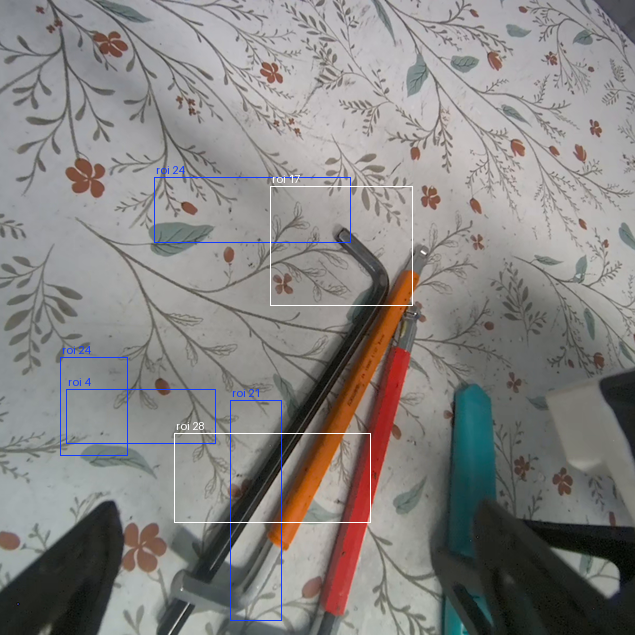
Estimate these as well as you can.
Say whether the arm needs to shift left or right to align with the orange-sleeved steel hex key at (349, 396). right
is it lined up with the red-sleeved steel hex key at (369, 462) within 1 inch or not no
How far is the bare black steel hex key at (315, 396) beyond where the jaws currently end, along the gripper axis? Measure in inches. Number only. 3.5
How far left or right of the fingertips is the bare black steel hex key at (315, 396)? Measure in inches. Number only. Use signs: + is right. 0.5
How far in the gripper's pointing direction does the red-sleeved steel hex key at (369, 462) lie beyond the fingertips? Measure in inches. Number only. 2.9
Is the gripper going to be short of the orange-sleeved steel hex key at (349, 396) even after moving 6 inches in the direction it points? no
